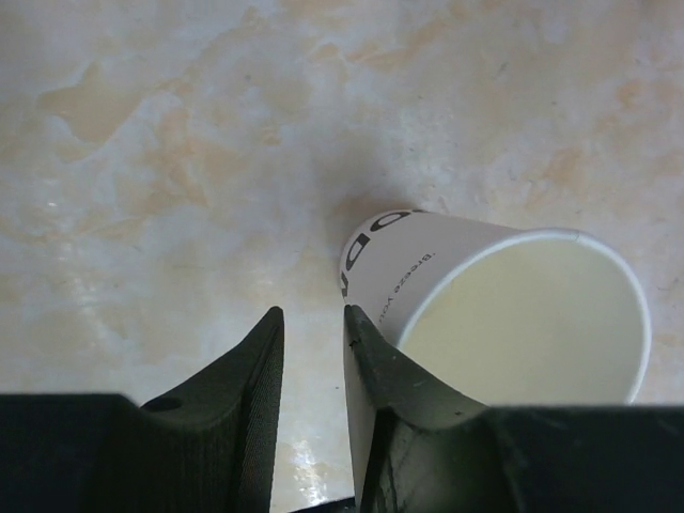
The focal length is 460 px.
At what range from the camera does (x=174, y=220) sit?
214mm

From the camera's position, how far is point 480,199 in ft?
0.801

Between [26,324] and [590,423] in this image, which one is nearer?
[590,423]

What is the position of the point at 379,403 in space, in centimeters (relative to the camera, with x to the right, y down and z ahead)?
(0.6, 2.4, 7.5)

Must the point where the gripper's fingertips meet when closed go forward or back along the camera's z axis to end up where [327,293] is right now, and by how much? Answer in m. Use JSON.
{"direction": "forward", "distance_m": 0.092}

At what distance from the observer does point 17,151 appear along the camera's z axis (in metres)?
0.191

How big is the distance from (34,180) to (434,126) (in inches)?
7.34

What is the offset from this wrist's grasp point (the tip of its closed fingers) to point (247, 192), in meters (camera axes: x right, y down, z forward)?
(-0.036, -0.050, 0.069)

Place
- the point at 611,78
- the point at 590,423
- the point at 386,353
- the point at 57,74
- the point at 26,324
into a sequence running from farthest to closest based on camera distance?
1. the point at 611,78
2. the point at 26,324
3. the point at 57,74
4. the point at 386,353
5. the point at 590,423

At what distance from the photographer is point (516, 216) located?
0.825ft

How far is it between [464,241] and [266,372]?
0.282 feet

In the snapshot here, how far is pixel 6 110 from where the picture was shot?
18.6cm

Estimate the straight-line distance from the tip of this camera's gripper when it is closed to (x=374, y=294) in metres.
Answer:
0.037

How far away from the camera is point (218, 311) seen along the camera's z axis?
0.231m

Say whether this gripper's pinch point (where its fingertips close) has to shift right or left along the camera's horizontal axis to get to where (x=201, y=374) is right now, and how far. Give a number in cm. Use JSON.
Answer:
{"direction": "left", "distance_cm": 1.8}

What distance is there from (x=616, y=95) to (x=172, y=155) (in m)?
0.224

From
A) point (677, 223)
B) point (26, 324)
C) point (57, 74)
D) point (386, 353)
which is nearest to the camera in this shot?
point (386, 353)

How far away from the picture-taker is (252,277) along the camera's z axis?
0.753ft

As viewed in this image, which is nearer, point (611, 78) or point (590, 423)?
point (590, 423)

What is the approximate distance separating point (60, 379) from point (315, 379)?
131 mm

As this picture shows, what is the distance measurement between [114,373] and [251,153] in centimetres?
13.2

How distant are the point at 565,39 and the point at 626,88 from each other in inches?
1.74

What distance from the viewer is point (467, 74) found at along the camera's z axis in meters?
0.224

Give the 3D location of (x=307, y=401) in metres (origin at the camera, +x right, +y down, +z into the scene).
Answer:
(-0.020, 0.081, 0.256)

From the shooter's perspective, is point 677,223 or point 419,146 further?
point 677,223

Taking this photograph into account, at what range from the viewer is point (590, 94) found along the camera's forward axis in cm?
24.1

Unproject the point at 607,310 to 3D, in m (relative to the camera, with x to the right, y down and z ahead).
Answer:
(0.096, 0.020, 0.173)
